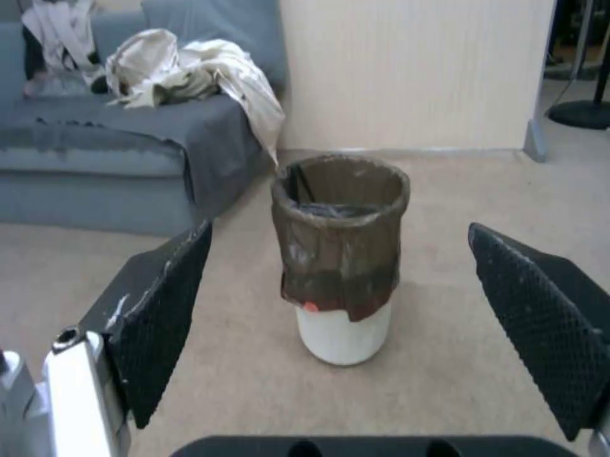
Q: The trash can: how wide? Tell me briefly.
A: Around 209mm, I'd say.
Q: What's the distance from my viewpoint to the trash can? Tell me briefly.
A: 491mm, roughly.
